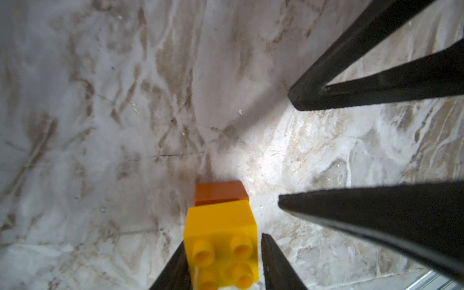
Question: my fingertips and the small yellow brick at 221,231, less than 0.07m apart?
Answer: Yes

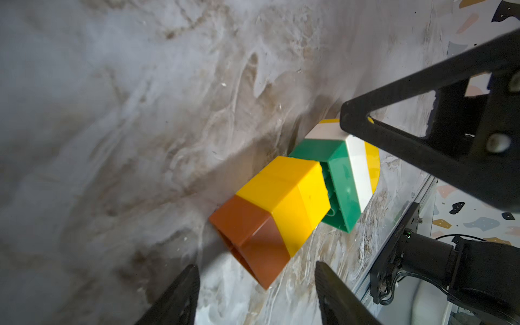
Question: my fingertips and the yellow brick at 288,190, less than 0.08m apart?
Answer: Yes

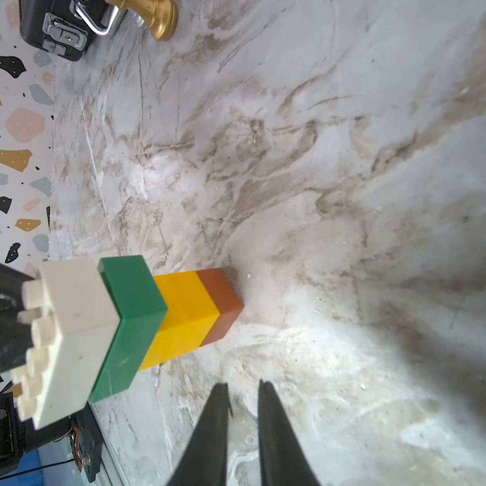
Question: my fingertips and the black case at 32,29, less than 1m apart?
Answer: Yes

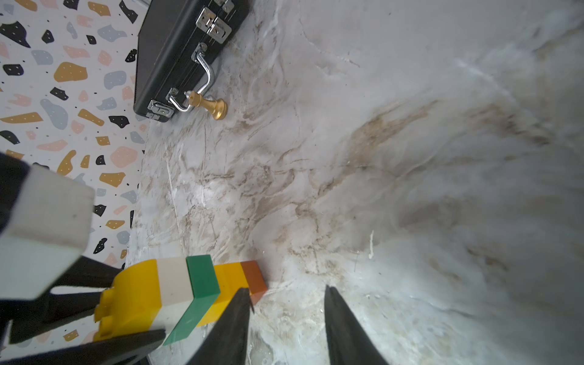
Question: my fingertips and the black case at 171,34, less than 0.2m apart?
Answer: No

